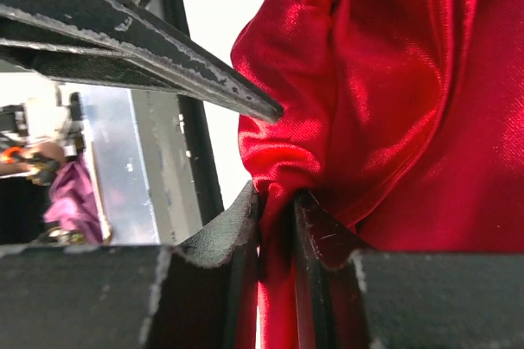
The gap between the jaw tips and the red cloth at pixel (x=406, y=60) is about 7.4 cm.
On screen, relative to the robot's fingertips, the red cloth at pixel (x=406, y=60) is higher.
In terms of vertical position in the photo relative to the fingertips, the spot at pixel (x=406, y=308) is further down.
